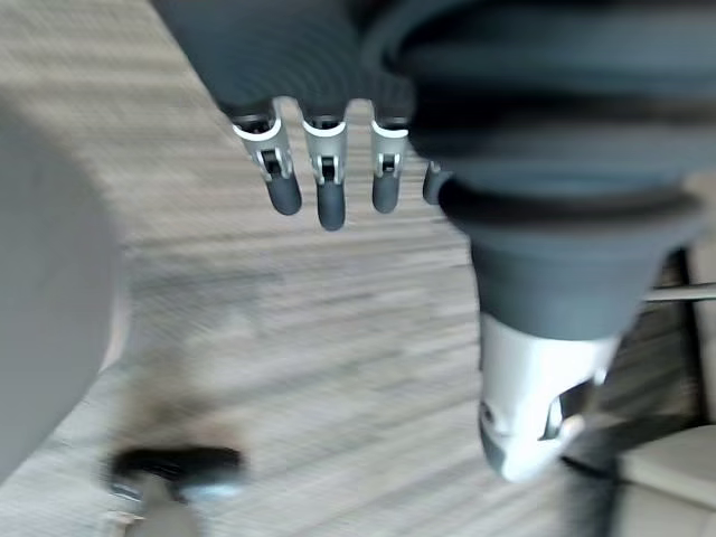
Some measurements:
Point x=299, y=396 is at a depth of 59 cm.
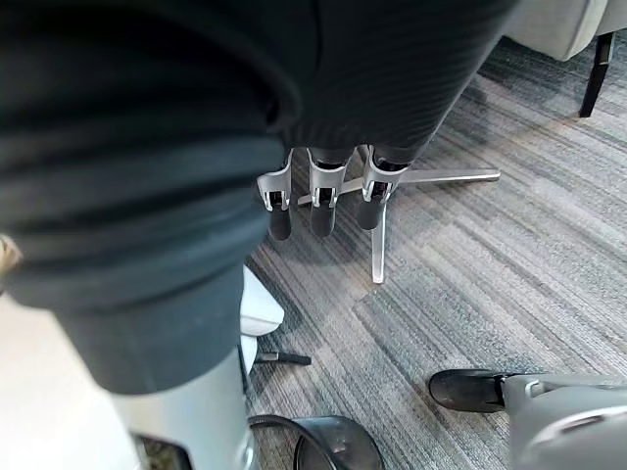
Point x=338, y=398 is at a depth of 62 cm.
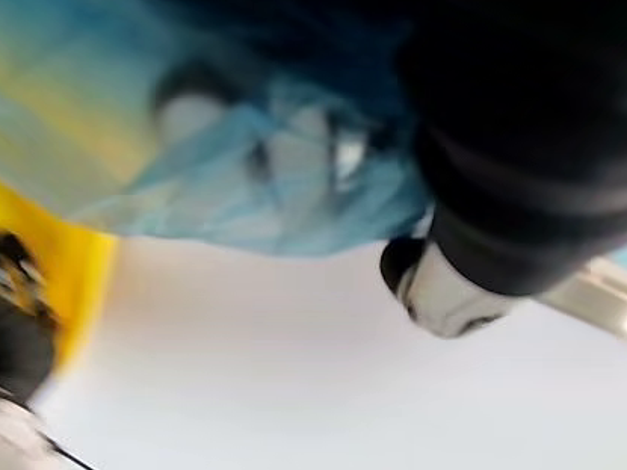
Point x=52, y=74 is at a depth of 9 cm.
